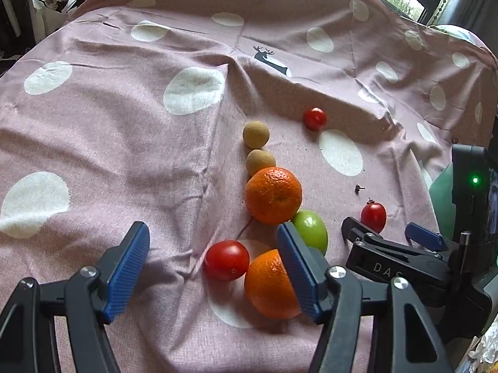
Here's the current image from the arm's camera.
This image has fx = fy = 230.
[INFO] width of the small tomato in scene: 2.8 centimeters.
